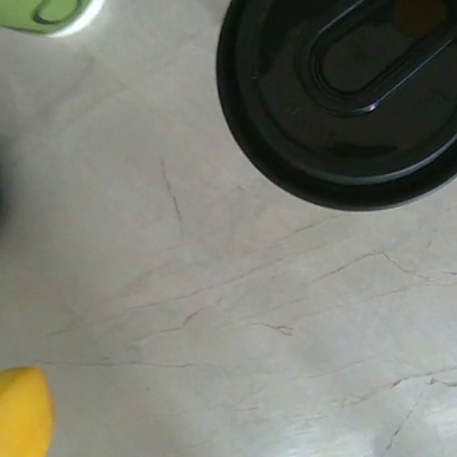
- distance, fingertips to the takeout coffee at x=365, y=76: 91 millimeters
